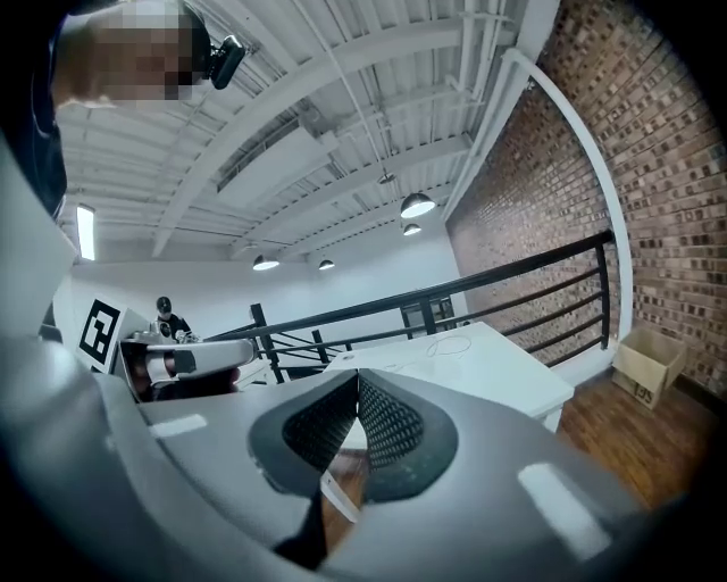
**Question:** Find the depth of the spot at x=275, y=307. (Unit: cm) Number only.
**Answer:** 470.0

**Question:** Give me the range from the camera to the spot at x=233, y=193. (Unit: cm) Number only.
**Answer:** 165.5

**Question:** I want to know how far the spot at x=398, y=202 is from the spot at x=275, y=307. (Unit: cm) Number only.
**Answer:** 449.0

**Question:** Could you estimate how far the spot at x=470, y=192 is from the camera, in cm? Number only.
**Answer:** 270.2

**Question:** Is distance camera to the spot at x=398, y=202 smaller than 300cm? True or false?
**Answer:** False

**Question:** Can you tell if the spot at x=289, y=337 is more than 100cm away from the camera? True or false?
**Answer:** True

